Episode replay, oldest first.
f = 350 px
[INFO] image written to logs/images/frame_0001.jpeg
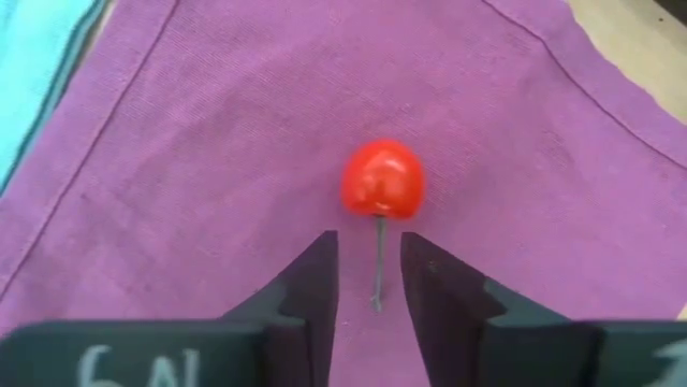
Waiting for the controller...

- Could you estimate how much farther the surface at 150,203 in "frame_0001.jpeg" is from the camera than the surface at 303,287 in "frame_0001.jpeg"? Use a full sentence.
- Along the optical axis, the surface at 150,203 in "frame_0001.jpeg" lies beyond the surface at 303,287 in "frame_0001.jpeg" by 3.9 cm.
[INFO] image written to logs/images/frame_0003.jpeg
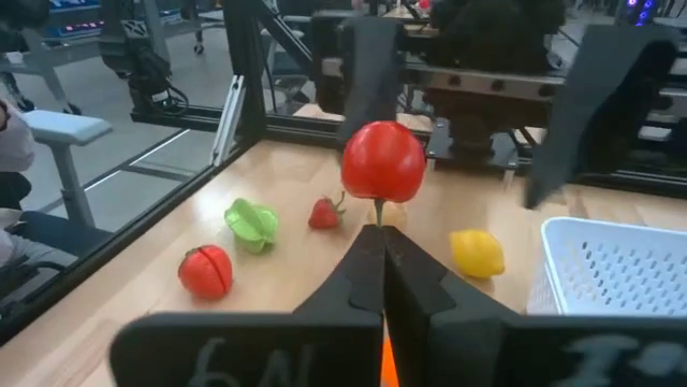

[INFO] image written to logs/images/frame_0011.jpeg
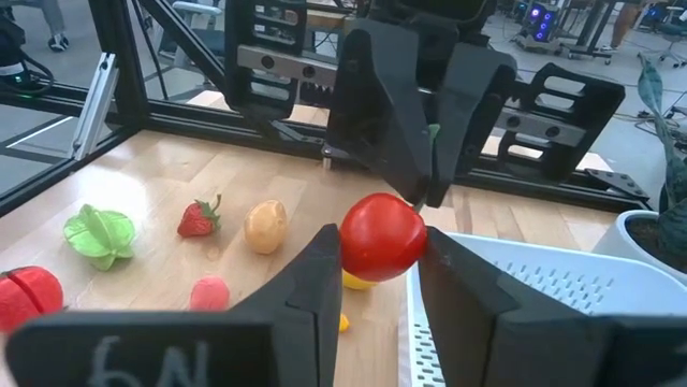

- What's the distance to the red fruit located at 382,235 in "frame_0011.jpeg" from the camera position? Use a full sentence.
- The z-distance from the camera to the red fruit located at 382,235 in "frame_0011.jpeg" is 9.2 cm.
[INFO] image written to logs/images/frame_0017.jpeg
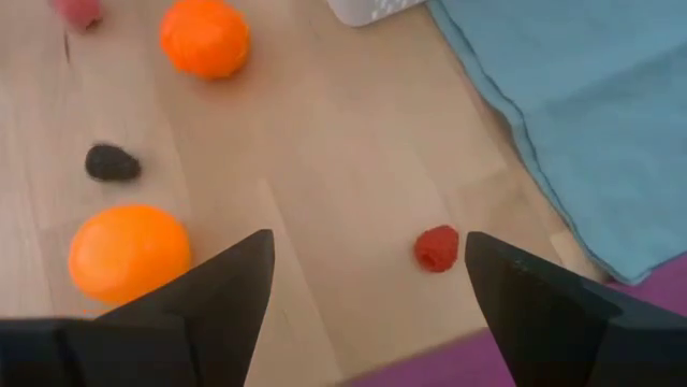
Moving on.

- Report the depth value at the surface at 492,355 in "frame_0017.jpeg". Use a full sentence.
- Measured from the camera, the surface at 492,355 in "frame_0017.jpeg" is 18.5 cm away.
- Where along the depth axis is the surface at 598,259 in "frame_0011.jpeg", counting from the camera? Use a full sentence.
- As far as I can tell, the surface at 598,259 in "frame_0011.jpeg" is 26.0 cm from the camera.
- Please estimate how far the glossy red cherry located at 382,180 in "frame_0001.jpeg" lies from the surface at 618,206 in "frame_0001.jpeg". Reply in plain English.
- Straight-line distance, the glossy red cherry located at 382,180 in "frame_0001.jpeg" to the surface at 618,206 in "frame_0001.jpeg": 9.5 cm.
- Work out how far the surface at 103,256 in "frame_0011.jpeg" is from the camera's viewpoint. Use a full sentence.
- The estimated depth of the surface at 103,256 in "frame_0011.jpeg" from the camera is 29.3 cm.
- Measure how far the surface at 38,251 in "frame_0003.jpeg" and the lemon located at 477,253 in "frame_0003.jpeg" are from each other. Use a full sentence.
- The distance separating the surface at 38,251 in "frame_0003.jpeg" and the lemon located at 477,253 in "frame_0003.jpeg" is roughly 41.8 cm.
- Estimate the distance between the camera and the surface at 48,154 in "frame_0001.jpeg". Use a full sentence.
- The distance from the camera to the surface at 48,154 in "frame_0001.jpeg" comes out to 10.2 cm.
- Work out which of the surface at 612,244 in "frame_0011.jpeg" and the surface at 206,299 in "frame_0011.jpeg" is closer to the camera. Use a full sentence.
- Depth-wise, of the surface at 612,244 in "frame_0011.jpeg" and the surface at 206,299 in "frame_0011.jpeg", the nearer is the surface at 206,299 in "frame_0011.jpeg".
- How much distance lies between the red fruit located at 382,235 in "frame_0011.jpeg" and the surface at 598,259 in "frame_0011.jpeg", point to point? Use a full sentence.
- The red fruit located at 382,235 in "frame_0011.jpeg" and the surface at 598,259 in "frame_0011.jpeg" sit about 25.0 cm from each other.
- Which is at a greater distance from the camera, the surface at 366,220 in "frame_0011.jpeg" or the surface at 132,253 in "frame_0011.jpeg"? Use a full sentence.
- Checking the surface at 366,220 in "frame_0011.jpeg" against the surface at 132,253 in "frame_0011.jpeg", the farther from the camera turns out to be the surface at 132,253 in "frame_0011.jpeg".
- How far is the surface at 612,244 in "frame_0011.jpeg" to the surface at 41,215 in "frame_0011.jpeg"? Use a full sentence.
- A straight line from the surface at 612,244 in "frame_0011.jpeg" to the surface at 41,215 in "frame_0011.jpeg" would be 56.2 cm long.
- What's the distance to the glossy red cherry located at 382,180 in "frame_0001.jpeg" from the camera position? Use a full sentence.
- The distance from the camera to the glossy red cherry located at 382,180 in "frame_0001.jpeg" comes out to 10.0 cm.
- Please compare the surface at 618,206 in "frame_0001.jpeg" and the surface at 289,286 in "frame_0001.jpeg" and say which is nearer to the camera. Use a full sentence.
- From the camera's viewpoint, the closer of the surface at 618,206 in "frame_0001.jpeg" and the surface at 289,286 in "frame_0001.jpeg" is the surface at 289,286 in "frame_0001.jpeg".
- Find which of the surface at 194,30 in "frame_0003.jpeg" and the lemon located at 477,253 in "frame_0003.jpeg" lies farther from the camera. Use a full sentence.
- Between the surface at 194,30 in "frame_0003.jpeg" and the lemon located at 477,253 in "frame_0003.jpeg", the more distant from the lens is the surface at 194,30 in "frame_0003.jpeg".
